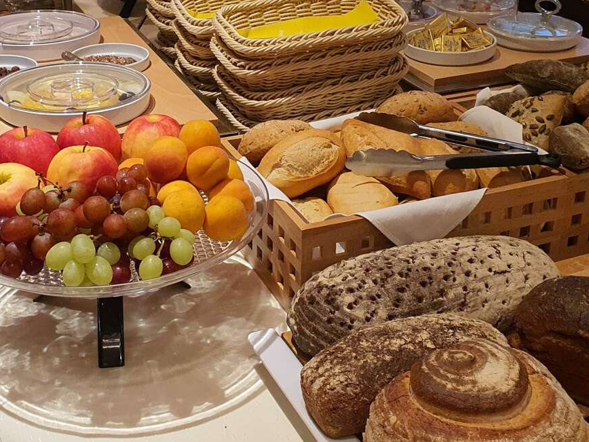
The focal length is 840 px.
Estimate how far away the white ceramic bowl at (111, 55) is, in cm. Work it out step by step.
Edge pixels: (72, 52), (149, 65)
Real span ≈ 13.1 cm
Apparent span = √((149 − 72)² + (65 − 52)²) = 78 px
Depth = focal length × real span ÷ apparent span = 840 × 13.1 ÷ 78 = 141.1 cm
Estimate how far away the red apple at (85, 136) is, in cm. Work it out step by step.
Edge pixels: (57, 134), (122, 150)
Real span ≈ 7.2 cm
Apparent span = √((122 − 57)² + (150 − 134)²) = 67 px
Depth = focal length × real span ÷ apparent span = 840 × 7.2 ÷ 67 = 90.3 cm
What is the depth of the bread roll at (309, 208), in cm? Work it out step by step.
Edge pixels: (296, 210), (331, 210)
Real span ≈ 3.8 cm
Apparent span = 331 − 296 = 35 px
Depth = focal length × real span ÷ apparent span = 840 × 3.8 ÷ 35 = 91.2 cm
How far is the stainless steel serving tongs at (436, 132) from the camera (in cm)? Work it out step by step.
Edge pixels: (358, 114), (538, 152)
Real span ≈ 21.9 cm
Apparent span = √((538 − 358)² + (152 − 114)²) = 184 px
Depth = focal length × real span ÷ apparent span = 840 × 21.9 ÷ 184 = 100.0 cm
